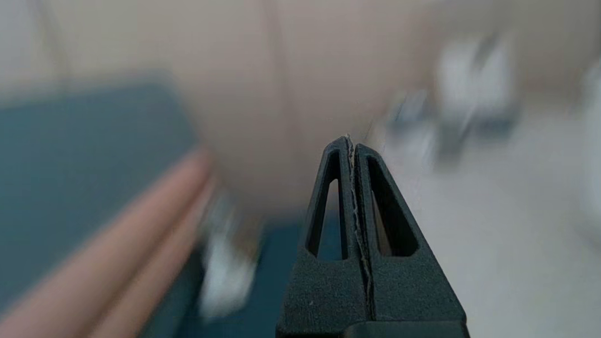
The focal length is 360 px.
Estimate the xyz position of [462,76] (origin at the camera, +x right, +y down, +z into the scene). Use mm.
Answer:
(506, -290, 1097)

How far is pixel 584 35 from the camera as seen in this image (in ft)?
4.13

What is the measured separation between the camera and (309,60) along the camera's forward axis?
4.455 feet

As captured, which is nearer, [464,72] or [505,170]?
[505,170]

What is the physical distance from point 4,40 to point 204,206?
0.92 metres

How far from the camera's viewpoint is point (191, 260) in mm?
1177

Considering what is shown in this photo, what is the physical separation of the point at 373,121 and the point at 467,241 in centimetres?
93.0

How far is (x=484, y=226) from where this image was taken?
587mm

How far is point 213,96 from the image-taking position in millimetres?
1406

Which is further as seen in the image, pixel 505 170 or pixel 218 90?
pixel 218 90

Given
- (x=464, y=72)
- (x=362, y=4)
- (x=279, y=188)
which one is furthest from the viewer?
(x=279, y=188)

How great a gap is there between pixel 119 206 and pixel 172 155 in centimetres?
33.2

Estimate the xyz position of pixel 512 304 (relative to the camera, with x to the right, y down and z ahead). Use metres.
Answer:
(0.254, 0.163, 0.421)

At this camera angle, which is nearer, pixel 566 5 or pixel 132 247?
pixel 132 247

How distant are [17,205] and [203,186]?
2.119 feet

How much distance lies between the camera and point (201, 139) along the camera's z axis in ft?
4.74

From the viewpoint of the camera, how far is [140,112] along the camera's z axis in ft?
3.52

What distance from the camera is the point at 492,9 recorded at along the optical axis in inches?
48.93

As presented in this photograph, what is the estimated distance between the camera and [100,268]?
739mm

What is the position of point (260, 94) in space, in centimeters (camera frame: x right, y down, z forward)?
(-15.6, -29.0, 140.4)

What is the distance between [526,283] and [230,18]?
4.029 ft

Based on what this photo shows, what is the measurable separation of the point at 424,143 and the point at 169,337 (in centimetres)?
84.6

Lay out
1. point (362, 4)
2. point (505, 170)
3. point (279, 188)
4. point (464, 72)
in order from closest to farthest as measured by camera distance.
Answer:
point (505, 170)
point (464, 72)
point (362, 4)
point (279, 188)
